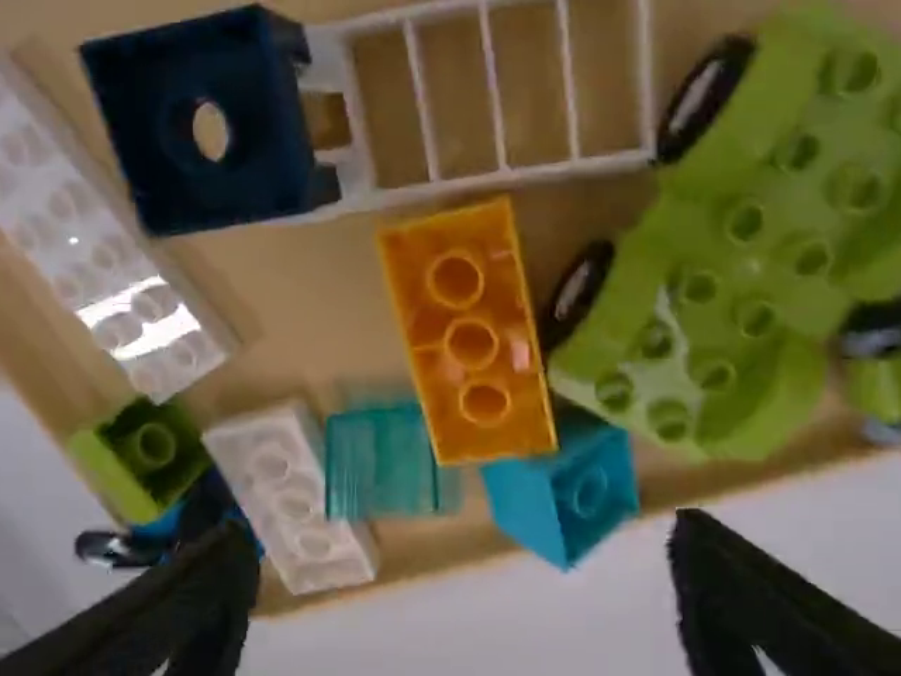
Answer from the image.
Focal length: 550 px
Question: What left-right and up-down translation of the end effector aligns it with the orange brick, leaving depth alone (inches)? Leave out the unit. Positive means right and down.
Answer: 0.1, -0.6

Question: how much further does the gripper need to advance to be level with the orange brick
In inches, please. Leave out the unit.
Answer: 2.0

